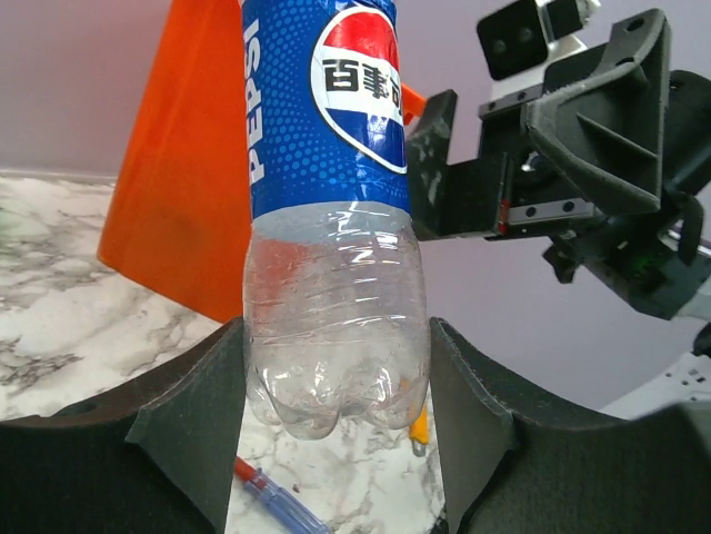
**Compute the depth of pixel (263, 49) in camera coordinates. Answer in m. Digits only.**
0.133

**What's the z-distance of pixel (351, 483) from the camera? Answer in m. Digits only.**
0.503

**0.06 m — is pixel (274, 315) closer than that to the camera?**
nope

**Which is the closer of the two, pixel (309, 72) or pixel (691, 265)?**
pixel (309, 72)

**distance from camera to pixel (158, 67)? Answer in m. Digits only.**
0.452

